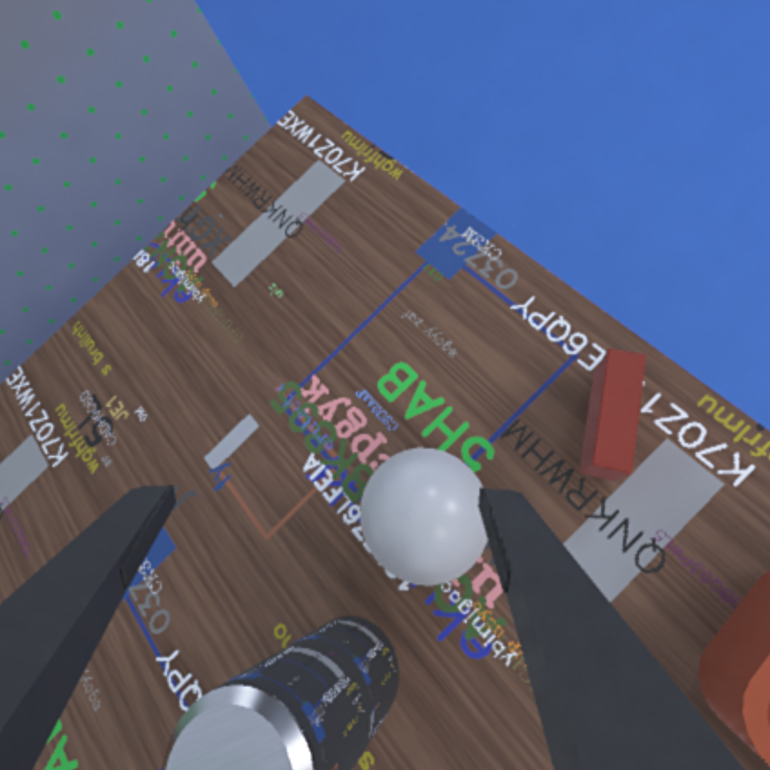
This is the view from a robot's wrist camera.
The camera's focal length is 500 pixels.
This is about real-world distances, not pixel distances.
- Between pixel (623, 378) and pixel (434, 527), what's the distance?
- 5 inches
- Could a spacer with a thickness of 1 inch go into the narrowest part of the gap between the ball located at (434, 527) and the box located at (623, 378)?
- Yes
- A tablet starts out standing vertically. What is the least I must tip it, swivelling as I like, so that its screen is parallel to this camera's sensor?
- 71 deg
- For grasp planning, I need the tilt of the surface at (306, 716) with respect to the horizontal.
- 90 deg
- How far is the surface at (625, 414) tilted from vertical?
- 90 deg
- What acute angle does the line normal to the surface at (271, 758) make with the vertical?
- 0 deg
